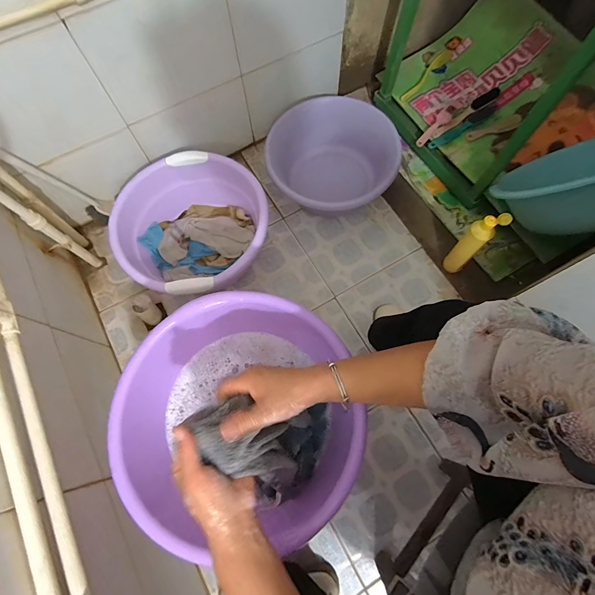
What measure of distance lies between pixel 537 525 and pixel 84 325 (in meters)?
0.943

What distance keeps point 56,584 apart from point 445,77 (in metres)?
1.468

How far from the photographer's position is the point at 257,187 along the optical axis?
857 mm

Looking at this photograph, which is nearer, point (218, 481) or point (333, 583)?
point (218, 481)

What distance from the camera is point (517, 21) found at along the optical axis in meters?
1.027

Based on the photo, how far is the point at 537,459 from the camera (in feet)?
0.893

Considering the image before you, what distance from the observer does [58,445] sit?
59.6cm

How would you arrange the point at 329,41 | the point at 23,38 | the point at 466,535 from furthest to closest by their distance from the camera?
the point at 329,41 > the point at 23,38 > the point at 466,535

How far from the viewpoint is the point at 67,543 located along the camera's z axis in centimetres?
43.9

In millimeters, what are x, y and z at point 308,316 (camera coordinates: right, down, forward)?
(18, 31, 539)

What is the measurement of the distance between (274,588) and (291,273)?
28.91 inches

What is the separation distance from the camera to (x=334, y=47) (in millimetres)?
967

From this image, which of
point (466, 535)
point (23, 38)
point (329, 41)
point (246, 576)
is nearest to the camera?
point (246, 576)

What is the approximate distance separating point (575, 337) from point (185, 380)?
567 millimetres

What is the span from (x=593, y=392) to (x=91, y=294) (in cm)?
108.3

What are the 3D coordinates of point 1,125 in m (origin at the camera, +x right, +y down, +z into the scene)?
(-0.630, -0.366, 0.721)

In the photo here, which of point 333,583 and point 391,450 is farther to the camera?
point 391,450

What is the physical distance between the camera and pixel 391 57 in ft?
3.192

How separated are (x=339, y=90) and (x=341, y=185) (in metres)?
0.312

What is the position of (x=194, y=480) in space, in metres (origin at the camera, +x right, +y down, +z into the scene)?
(-0.101, 0.178, 0.331)

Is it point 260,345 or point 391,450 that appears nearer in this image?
point 260,345

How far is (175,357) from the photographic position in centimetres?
60.3

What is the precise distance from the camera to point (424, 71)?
107.2 centimetres
